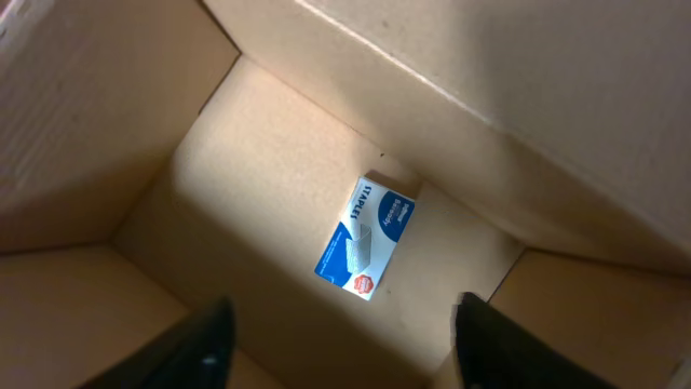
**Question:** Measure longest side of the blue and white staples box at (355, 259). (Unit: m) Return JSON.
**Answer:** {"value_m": 0.050}

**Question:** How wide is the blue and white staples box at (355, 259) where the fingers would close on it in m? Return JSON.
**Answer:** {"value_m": 0.028}

